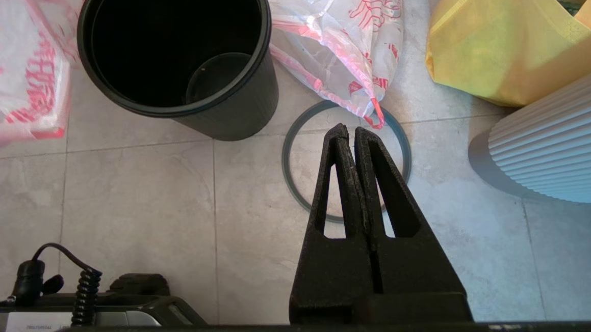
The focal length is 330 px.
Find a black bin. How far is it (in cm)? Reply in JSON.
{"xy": [175, 25], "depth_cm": 57.5}
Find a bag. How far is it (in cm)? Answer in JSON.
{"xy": [511, 48], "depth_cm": 50.7}
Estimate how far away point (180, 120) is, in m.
0.458
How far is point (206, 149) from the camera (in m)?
0.669
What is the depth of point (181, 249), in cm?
63.9
